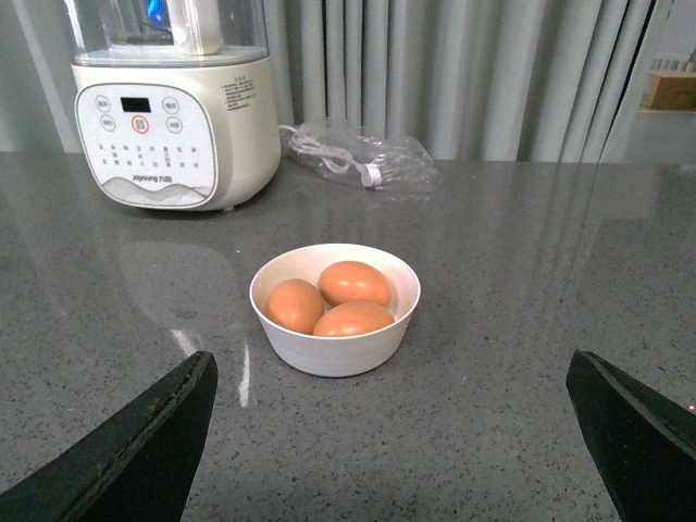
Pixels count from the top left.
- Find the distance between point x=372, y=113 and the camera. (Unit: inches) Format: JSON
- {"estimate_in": 27.1}
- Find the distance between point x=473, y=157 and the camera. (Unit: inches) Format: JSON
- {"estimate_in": 29.1}
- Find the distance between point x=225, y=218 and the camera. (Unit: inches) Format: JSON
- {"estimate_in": 20.3}
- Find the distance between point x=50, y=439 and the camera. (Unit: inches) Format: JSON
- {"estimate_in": 9.7}
